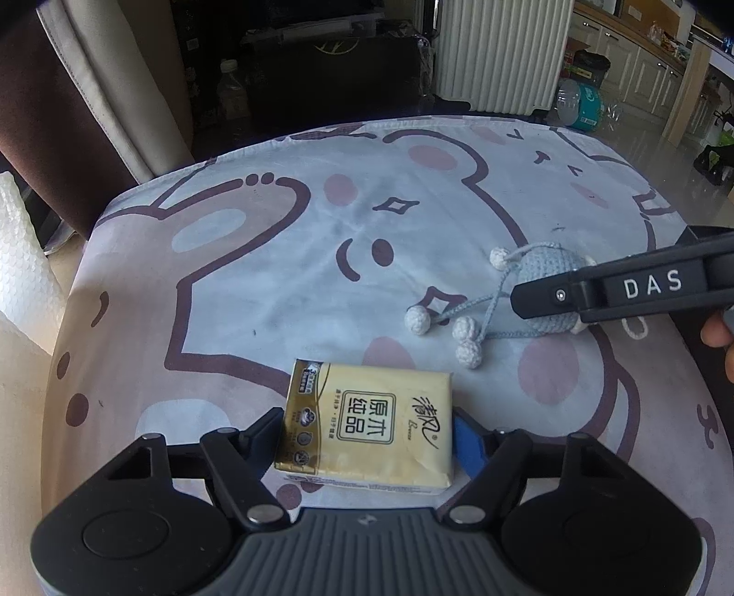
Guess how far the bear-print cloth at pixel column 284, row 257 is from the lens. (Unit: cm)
Around 22.5 cm.

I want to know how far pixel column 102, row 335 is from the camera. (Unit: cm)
Around 19.7 cm.

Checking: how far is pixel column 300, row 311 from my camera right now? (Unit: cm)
Around 20.1 cm.

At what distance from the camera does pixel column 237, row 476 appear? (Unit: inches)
Around 2.9 in.

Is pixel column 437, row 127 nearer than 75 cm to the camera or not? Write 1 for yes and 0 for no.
1

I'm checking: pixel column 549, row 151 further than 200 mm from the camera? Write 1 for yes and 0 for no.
1

